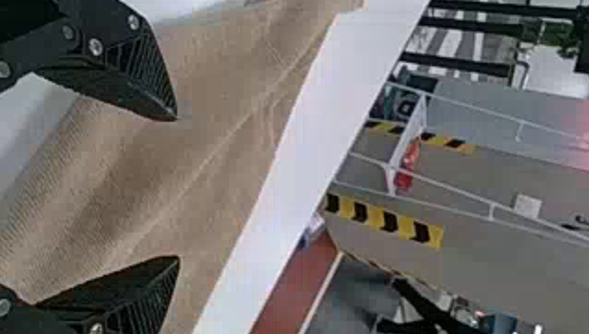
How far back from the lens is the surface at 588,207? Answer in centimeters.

Approximately 197.2 centimeters.

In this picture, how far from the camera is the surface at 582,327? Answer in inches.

Approximately 82.8 inches.

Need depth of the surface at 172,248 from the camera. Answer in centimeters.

Approximately 36.1 centimeters.

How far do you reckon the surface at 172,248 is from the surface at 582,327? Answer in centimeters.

Approximately 260.4 centimeters.

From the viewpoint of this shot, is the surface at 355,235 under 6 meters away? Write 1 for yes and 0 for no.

1

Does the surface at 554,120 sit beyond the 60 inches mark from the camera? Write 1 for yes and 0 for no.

1

